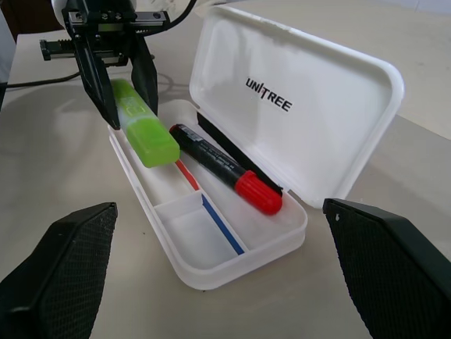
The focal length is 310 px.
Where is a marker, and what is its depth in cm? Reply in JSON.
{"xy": [245, 183], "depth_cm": 20.8}
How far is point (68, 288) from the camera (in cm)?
6.5
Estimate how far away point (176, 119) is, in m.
0.30
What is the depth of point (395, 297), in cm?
6.7
